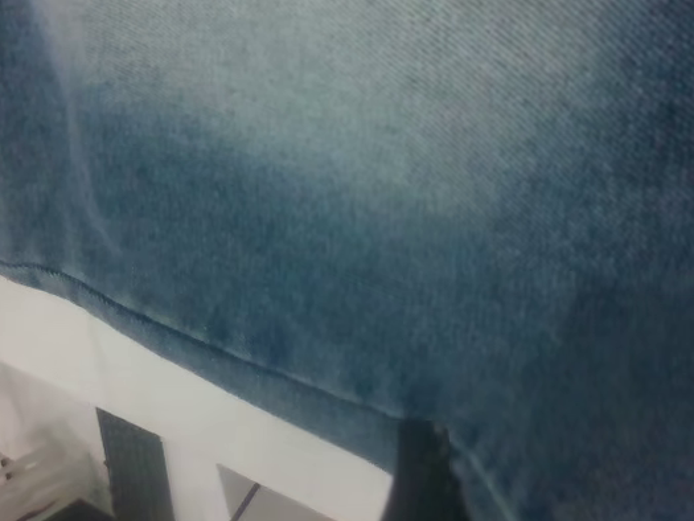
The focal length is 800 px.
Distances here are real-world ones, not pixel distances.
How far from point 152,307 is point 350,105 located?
0.347 ft

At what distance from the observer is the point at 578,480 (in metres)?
0.16

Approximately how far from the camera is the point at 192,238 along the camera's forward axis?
224 millimetres

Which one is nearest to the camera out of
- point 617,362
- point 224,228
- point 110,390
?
point 617,362

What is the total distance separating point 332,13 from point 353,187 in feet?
0.12

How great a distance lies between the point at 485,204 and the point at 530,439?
0.05 metres

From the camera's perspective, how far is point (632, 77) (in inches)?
5.32

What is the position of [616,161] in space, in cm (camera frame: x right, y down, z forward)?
(4.6, -1.7, 14.1)

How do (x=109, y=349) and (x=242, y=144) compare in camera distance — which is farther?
(x=109, y=349)

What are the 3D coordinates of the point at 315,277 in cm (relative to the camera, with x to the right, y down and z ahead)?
(-0.8, 0.4, 19.6)

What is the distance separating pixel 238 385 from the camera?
0.23 metres

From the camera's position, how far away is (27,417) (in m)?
1.35

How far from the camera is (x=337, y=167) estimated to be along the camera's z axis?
0.592ft

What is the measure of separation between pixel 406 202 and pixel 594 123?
4.4 centimetres

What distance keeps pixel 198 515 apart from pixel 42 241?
2.699 ft

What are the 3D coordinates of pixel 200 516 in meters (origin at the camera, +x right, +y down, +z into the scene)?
(-0.187, 0.326, 1.022)

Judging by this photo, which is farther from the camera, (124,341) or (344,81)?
(124,341)

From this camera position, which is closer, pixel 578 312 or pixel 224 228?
pixel 578 312

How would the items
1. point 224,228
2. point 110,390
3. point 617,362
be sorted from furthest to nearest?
point 110,390, point 224,228, point 617,362

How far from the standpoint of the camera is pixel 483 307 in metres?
0.17

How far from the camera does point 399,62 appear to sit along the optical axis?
0.531ft

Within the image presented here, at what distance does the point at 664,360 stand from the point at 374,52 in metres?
0.08

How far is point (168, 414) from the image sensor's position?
0.28m
